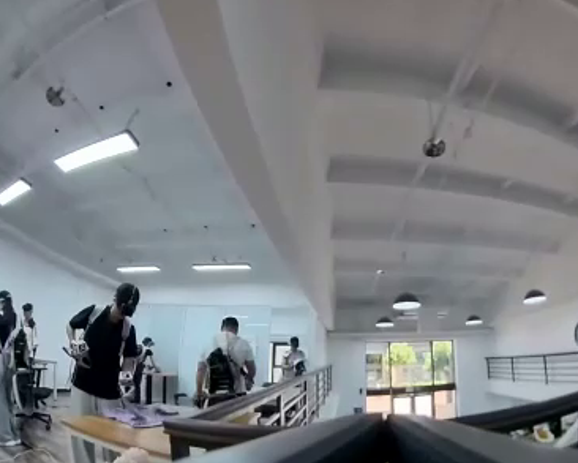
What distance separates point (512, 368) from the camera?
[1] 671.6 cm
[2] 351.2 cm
[2]
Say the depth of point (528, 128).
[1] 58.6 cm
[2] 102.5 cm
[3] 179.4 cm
[3]
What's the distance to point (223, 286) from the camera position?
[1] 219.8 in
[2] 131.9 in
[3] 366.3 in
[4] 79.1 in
[1]
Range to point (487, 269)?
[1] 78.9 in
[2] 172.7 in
[2]
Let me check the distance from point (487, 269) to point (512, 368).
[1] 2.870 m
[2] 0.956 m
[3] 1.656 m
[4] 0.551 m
[1]
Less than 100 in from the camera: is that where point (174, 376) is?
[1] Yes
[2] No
[2]
